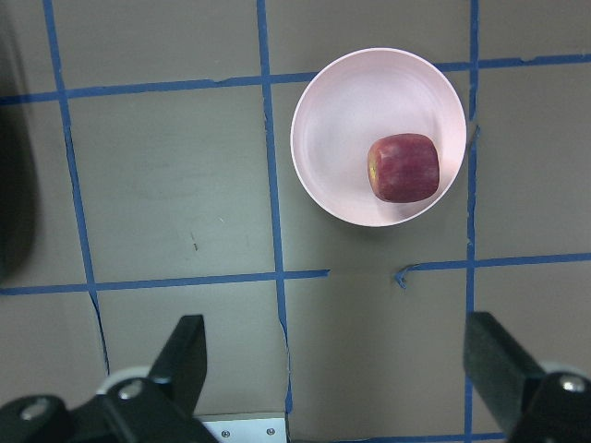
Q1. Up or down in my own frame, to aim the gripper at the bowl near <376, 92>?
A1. Up.

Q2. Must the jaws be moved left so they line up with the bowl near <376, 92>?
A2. No.

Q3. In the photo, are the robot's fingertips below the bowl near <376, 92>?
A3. Yes.

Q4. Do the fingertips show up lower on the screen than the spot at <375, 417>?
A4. No.

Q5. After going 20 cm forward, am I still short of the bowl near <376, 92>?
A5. Yes.

